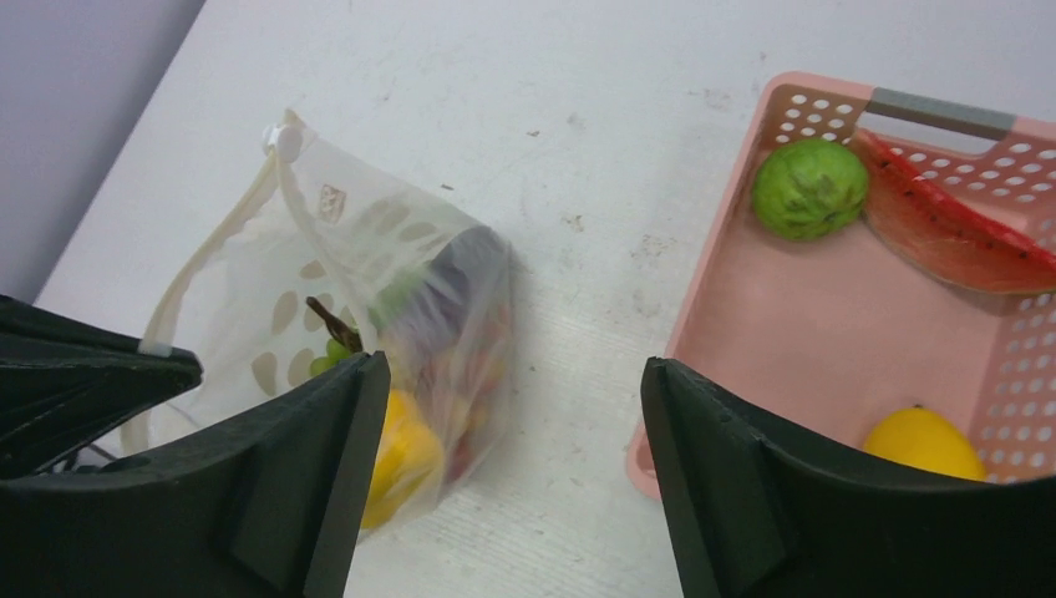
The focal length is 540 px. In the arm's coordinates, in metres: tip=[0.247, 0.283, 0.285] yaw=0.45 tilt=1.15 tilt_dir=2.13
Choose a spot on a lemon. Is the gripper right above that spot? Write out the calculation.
Lemon: pixel (914, 439)
Spot straight below the gripper: (605, 416)
Gap right in the image ≈ 0.186 m
Gap up in the image ≈ -0.019 m
Image right, in the arm's axes = (cos(yaw), sin(yaw)) = (cos(0.45), sin(0.45)) = (0.900, 0.435)
Image up, in the arm's axes = (-sin(yaw), cos(yaw)) = (-0.435, 0.900)
Move = gap right * image right + gap up * image up = 0.186 * (0.900, 0.435) + (-0.019) * (-0.435, 0.900) = (0.176, 0.064) m
Goal = tip + move = (0.247, 0.283) + (0.176, 0.064) = (0.423, 0.347) m
Distance to move = sqrt(0.176^2 + 0.064^2) = 0.187 m
Lined up (within 0.02 m)? 0.187 >= 0.02, so no
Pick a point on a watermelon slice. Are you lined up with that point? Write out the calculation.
Watermelon slice: pixel (976, 254)
Spot straight below the gripper: (605, 416)
Gap right in the image ≈ 0.246 m
Gap up in the image ≈ 0.095 m
Image right, in the arm's axes = (cos(yaw), sin(yaw)) = (cos(0.45), sin(0.45)) = (0.900, 0.435)
Image up, in the arm's axes = (-sin(yaw), cos(yaw)) = (-0.435, 0.900)
Move = gap right * image right + gap up * image up = 0.246 * (0.900, 0.435) + 0.095 * (-0.435, 0.900) = (0.180, 0.193) m
Goal = tip + move = (0.247, 0.283) + (0.180, 0.193) = (0.427, 0.476) m
Distance to move = sqrt(0.180^2 + 0.193^2) = 0.264 m
Lined up (within 0.02 m)? 0.264 >= 0.02, so no
